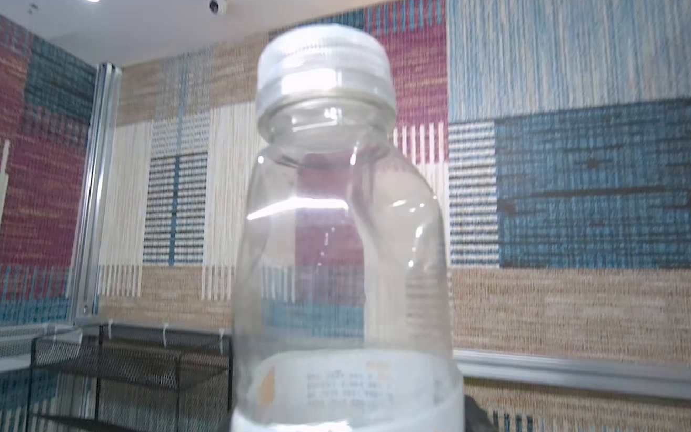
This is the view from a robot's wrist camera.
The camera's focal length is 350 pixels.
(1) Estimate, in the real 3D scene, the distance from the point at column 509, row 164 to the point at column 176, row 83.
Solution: 27.1 in
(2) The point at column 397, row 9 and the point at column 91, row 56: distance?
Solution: 27.1 in
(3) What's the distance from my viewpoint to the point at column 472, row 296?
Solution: 20.8 in
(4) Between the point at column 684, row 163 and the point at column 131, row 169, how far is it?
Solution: 38.5 in
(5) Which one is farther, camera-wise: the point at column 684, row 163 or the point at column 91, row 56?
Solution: the point at column 91, row 56
